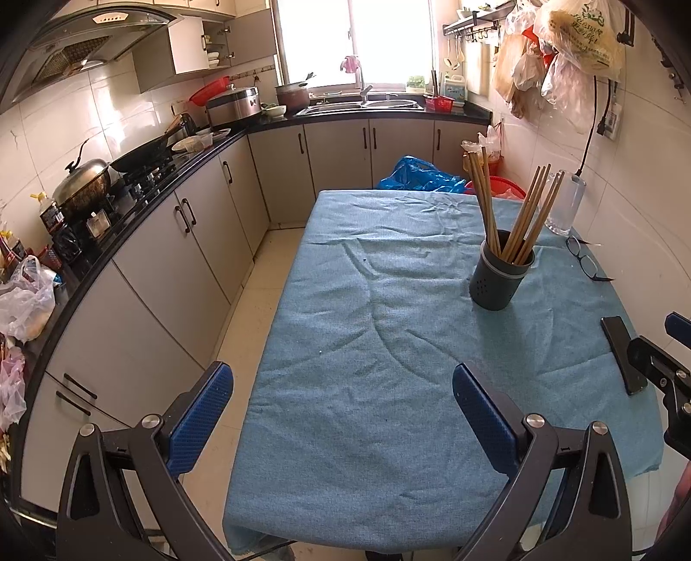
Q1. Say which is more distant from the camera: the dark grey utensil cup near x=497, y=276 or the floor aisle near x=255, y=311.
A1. The floor aisle is the more distant one.

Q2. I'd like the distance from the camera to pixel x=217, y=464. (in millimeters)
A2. Maybe 799 millimeters.

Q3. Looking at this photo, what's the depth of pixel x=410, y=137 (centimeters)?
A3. Looks like 127.3 centimeters.

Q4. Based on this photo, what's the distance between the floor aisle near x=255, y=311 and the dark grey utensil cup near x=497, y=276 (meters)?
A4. Estimated: 1.231 meters.

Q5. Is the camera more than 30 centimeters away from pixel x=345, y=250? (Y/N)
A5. Y.

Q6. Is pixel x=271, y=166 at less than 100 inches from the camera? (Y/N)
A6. Y.

